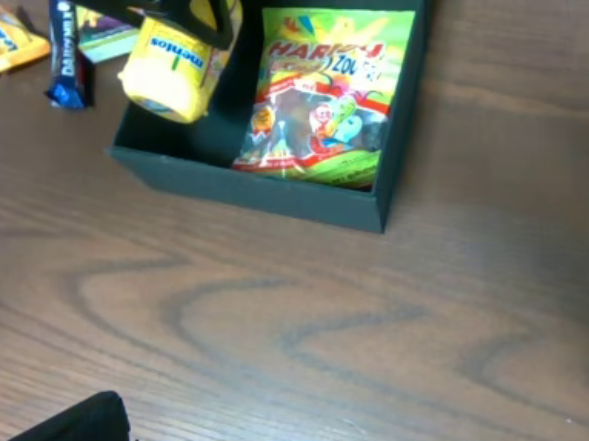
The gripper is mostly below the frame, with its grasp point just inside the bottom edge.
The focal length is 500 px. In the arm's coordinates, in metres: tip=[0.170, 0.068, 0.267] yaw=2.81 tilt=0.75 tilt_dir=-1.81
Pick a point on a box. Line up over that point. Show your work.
Box: pixel (194, 171)
Where the gripper would land: (399, 415)
Gap right in the image ~ -0.140 m
Gap up in the image ~ 0.165 m
Image right, in the arm's axes = (cos(yaw), sin(yaw)) = (cos(2.81), sin(2.81)) = (-0.946, 0.326)
Image up, in the arm's axes = (-sin(yaw), cos(yaw)) = (-0.326, -0.946)
Move = gap right * image right + gap up * image up = -0.140 * (-0.946, 0.326) + 0.165 * (-0.326, -0.946) = (0.079, -0.202) m
New position = tip + move = (0.170, 0.068) + (0.079, -0.202) = (0.249, -0.134) m
Distance to move = sqrt(0.079**2 + (-0.202)**2) = 0.217 m
Lined up before the move (within 0.02 m)? 0.217 >= 0.02, so no
